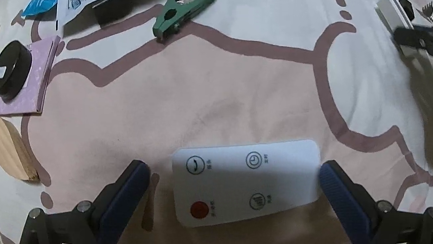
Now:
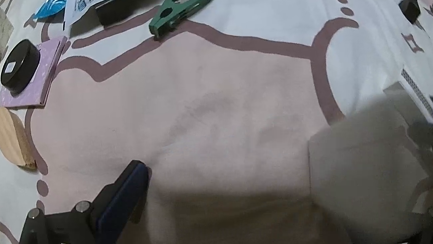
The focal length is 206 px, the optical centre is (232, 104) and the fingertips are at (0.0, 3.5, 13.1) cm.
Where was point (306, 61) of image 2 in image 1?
[308, 66]
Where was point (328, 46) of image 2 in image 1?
[329, 51]
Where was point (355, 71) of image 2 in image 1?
[353, 76]
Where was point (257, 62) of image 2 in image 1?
[262, 67]
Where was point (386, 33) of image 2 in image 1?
[381, 38]
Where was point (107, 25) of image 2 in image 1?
[104, 24]
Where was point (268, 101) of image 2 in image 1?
[274, 107]
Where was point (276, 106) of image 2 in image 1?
[281, 111]
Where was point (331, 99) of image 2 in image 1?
[332, 104]
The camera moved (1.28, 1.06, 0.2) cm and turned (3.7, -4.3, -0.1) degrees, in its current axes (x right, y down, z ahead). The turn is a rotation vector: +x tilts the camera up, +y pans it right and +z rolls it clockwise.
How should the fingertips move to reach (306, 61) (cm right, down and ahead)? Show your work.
In image 1: (308, 66)
Lens distortion: small
Without the rotation = (308, 66) rotated by (-3.7, 4.3, 0.1) degrees = (325, 79)
Disparity in x = 325 - 306 = 19 px
Pixels from centre = 325 - 232 = 93 px
Depth = (focal length · move right - pixels from centre · move ahead) / disparity = (206 · 1.28 - 93 · 0.2) / 19 = (263.68 - 18.6) / 19 = 245.08 / 19 = 12.9 cm
Right of the camera ≈ 4.9 cm
Down from the camera ≈ -2.9 cm
From the fingertips = (right, down, depth) - fingertips = (4.9, -2.9, 12.9) - (0.0, 3.5, 13.1) = (4.9, -6.4, -0.2) cm
Is that point where the fingertips would close? no
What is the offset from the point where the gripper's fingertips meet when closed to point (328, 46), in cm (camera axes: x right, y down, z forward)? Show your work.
In image 1: (329, 51)
Lens distortion: large, but it mostly cancels out here
Without the rotation = (329, 51) rotated by (-3.7, 4.3, 0.1) degrees = (347, 63)
Disparity in x = 347 - 328 = 19 px
Pixels from centre = 347 - 232 = 115 px
Depth = (focal length · move right - pixels from centre · move ahead) / disparity = (206 · 1.28 - 115 · 0.2) / 19 = (263.68 - 23) / 19 = 240.68 / 19 = 12.7 cm
Right of the camera ≈ 6.7 cm
Down from the camera ≈ -4.1 cm
From the fingertips = (right, down, depth) - fingertips = (6.7, -4.1, 12.7) - (0.0, 3.5, 13.1) = (6.7, -7.6, -0.4) cm
Is that point where the fingertips would close? no
